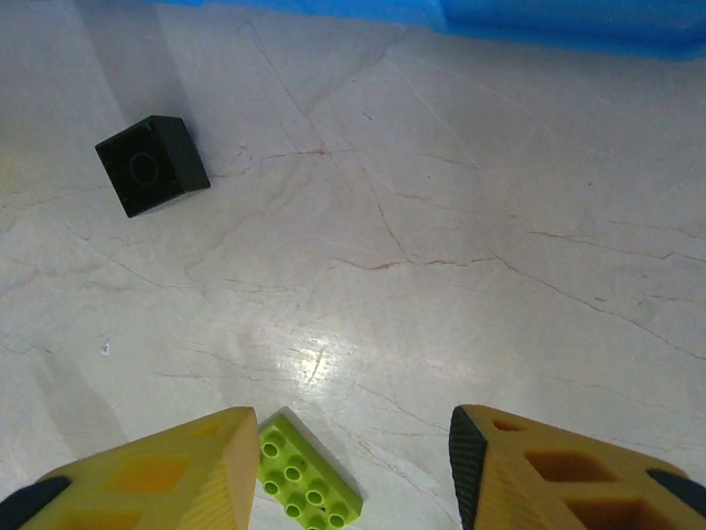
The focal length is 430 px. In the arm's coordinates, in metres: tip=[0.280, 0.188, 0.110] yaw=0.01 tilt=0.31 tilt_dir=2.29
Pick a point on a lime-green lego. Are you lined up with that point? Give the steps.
Lime-green lego: at (295, 474)
Going straight down, the gripper lands at: (399, 296)
Gap right in the picture ≈ -0.050 m
Gap up in the picture ≈ -0.094 m
Picture right, in the arm's axes = (cos(yaw), sin(yaw)) = (cos(0.01), sin(0.01)) = (1.000, 0.010)
Picture up, in the arm's axes = (-sin(yaw), cos(yaw)) = (-0.010, 1.000)
Move = gap right · picture right + gap up · picture up = -0.050 · (1.000, 0.010) + (-0.094) · (-0.010, 1.000) = (-0.049, -0.095) m
New position = tip + move = (0.280, 0.188) + (-0.049, -0.095) = (0.231, 0.093) m
Distance to move = √((-0.049)² + (-0.095)²) = 0.107 m
Lined up (within 0.02 m)? 0.107 ≥ 0.02, so no
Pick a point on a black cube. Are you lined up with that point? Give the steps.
Black cube: at (152, 165)
Going straight down, the gripper lands at: (399, 296)
Gap right in the picture ≈ -0.096 m
Gap up in the picture ≈ 0.057 m
Picture right, in the arm's axes = (cos(yaw), sin(yaw)) = (cos(0.01), sin(0.01)) = (1.000, 0.010)
Picture up, in the arm's axes = (-sin(yaw), cos(yaw)) = (-0.010, 1.000)
Move = gap right · picture right + gap up · picture up = -0.096 · (1.000, 0.010) + 0.057 · (-0.010, 1.000) = (-0.097, 0.056) m
New position = tip + move = (0.280, 0.188) + (-0.097, 0.056) = (0.183, 0.244) m
Distance to move = √((-0.097)² + 0.056²) = 0.112 m
Lined up (within 0.02 m)? 0.112 ≥ 0.02, so no
